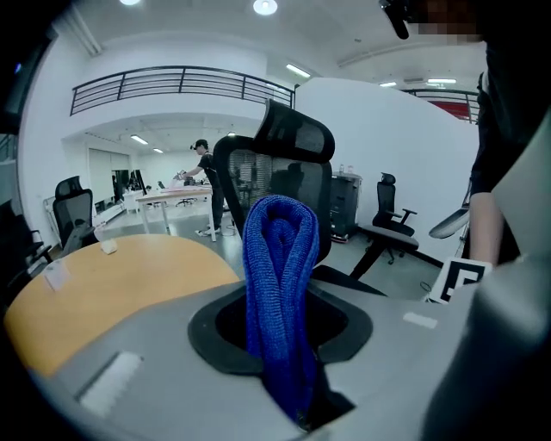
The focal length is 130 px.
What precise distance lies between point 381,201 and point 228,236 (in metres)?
2.415

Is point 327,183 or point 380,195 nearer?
point 327,183

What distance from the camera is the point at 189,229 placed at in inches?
87.00

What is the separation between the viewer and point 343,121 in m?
2.154

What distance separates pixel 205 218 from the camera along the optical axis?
2.826 meters

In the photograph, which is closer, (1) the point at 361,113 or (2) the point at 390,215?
(2) the point at 390,215

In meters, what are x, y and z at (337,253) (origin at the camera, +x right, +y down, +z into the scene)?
(0.813, 0.522, 1.673)

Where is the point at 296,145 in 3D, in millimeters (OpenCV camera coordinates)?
(61, -234, 402)

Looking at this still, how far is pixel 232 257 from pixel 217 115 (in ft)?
10.418

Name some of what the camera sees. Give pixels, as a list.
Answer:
- folded blue cloth (280,268)

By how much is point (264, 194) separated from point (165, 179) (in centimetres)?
730.0

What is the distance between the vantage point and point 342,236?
1.910 metres

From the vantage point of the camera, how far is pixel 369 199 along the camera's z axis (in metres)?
2.057

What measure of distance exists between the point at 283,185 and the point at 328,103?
128.98 inches

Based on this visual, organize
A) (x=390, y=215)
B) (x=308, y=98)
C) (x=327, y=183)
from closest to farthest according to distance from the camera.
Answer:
(x=327, y=183), (x=390, y=215), (x=308, y=98)

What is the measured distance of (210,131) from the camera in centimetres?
344.4

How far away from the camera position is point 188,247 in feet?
1.399

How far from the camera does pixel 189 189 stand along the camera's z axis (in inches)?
63.46
